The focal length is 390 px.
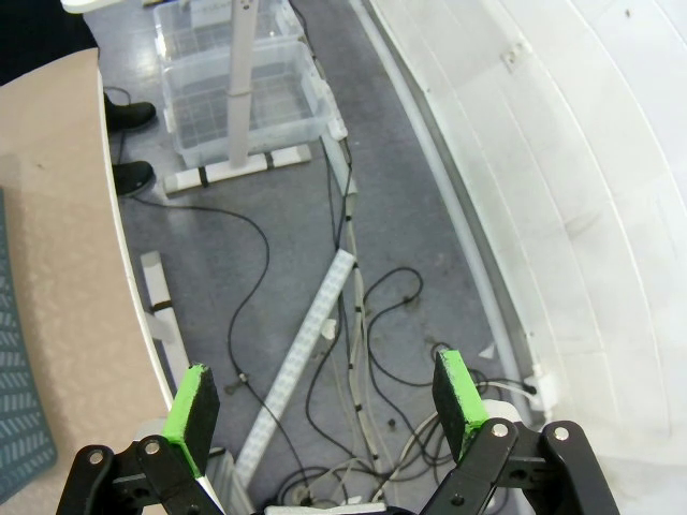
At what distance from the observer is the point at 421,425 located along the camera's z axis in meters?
1.21

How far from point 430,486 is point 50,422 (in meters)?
1.25

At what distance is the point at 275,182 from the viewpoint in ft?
4.12

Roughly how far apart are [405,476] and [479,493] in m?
1.28

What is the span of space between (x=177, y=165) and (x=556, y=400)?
154.1cm

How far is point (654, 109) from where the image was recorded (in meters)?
0.62

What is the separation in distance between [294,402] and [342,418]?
16.0cm

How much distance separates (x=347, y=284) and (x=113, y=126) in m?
0.99

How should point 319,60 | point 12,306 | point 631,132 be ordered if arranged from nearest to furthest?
1. point 12,306
2. point 631,132
3. point 319,60

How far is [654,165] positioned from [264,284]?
3.690ft

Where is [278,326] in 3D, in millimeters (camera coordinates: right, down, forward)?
(-198, 177, 1161)

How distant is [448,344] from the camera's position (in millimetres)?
1288

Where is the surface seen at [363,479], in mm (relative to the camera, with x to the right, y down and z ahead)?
(62, 675, 1123)

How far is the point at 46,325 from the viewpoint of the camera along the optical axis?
0.865 ft

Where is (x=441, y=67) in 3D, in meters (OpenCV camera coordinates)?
(0.358, -0.738, 1.265)

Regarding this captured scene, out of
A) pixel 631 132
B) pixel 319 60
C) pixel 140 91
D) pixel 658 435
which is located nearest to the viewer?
pixel 631 132

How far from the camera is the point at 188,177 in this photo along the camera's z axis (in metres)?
1.16

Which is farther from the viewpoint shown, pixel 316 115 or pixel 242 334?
pixel 316 115

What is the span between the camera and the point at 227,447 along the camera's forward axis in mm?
1042

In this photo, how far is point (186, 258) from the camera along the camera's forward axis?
113.5 cm

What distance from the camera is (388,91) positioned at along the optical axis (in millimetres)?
1457

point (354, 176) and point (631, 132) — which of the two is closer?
point (631, 132)

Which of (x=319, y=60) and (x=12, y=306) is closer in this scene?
(x=12, y=306)
